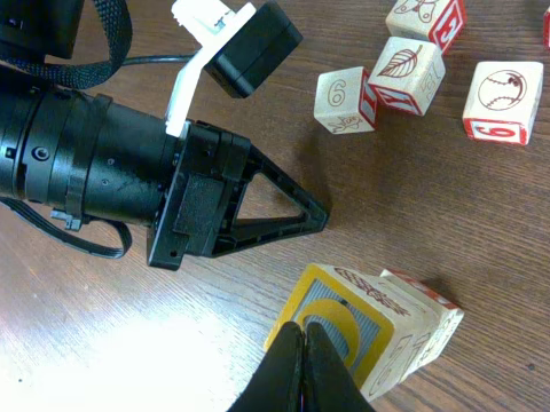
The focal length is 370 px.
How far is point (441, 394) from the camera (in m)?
0.189
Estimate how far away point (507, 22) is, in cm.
21.7
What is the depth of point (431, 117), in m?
0.227
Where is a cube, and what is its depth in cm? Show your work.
Location: (502, 107)
Edge pixels: (498, 141), (506, 62)
Size in pixels = sqrt((506 - 498)^2 + (141 - 62)^2) = 79 px
Actual size ≈ 3.9 cm
Depth = focal length * actual size / size in pixels = 370 * 3.9 / 79 = 18.3 cm
